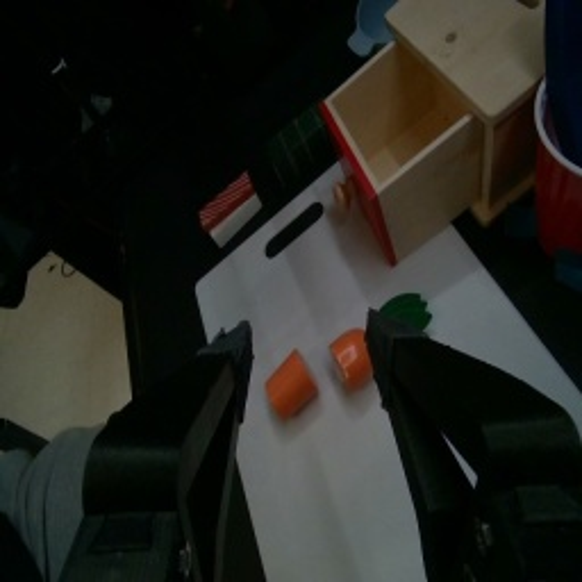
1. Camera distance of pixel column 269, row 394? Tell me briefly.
The estimated depth of pixel column 269, row 394 from the camera is 12.1 in.
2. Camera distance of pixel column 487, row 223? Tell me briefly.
The estimated depth of pixel column 487, row 223 from the camera is 12.6 in.
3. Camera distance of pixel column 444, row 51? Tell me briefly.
The estimated depth of pixel column 444, row 51 from the camera is 11.3 in.
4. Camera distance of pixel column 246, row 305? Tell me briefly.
The estimated depth of pixel column 246, row 305 from the camera is 15.3 in.
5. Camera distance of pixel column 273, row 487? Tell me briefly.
The estimated depth of pixel column 273, row 487 from the camera is 12.2 in.
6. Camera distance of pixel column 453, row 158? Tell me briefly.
The estimated depth of pixel column 453, row 158 from the camera is 11.1 in.
